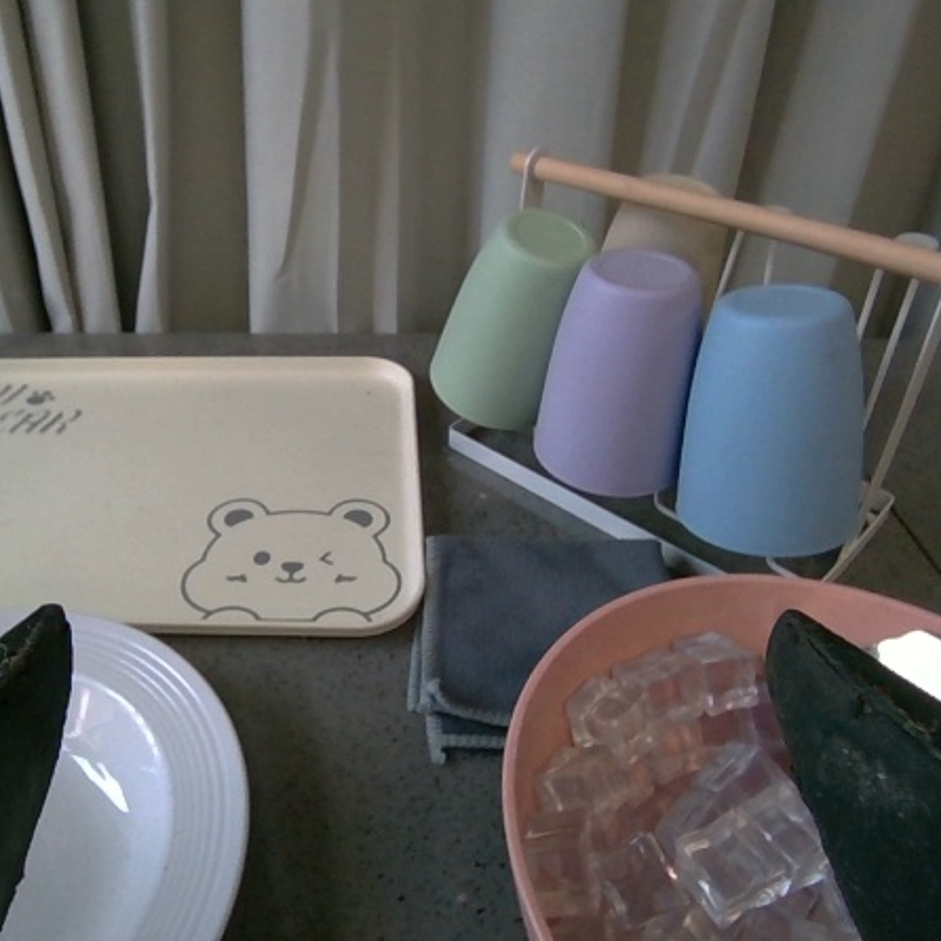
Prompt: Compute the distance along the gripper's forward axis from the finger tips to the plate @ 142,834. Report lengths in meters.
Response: About 0.125 m

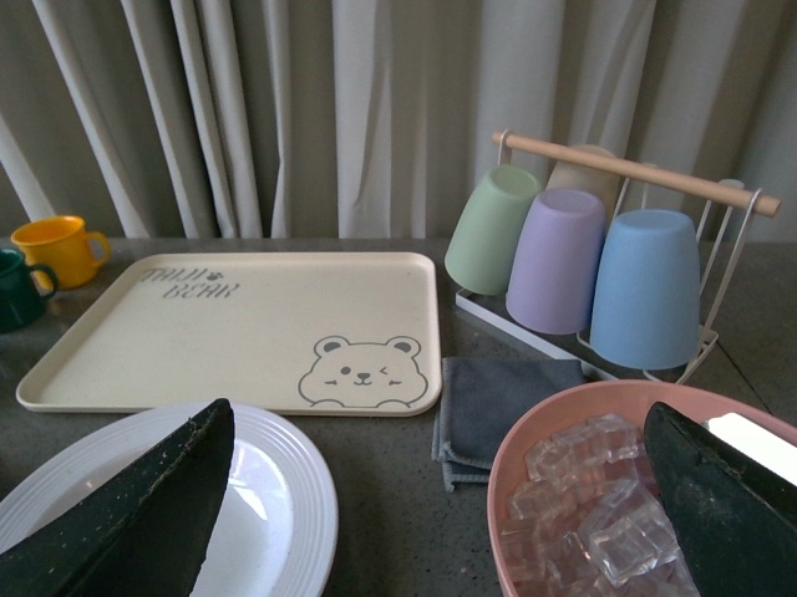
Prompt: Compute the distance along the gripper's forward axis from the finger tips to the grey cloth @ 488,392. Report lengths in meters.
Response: About 0.245 m

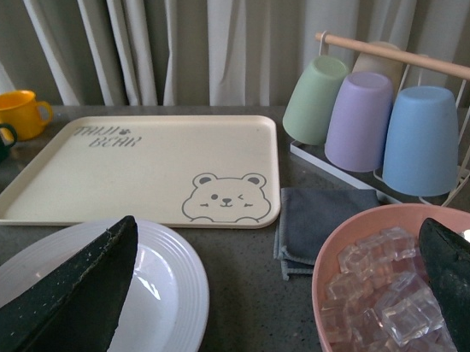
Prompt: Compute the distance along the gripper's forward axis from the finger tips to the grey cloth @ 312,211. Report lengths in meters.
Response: About 0.244 m

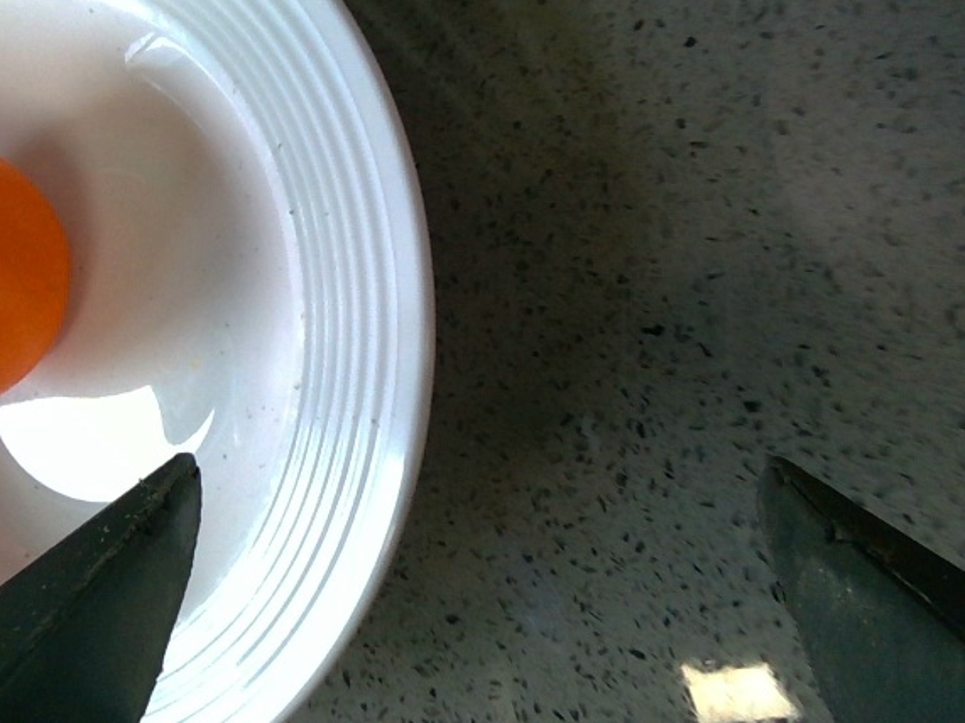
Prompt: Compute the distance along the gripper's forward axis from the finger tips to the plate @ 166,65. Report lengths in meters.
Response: About 0.087 m

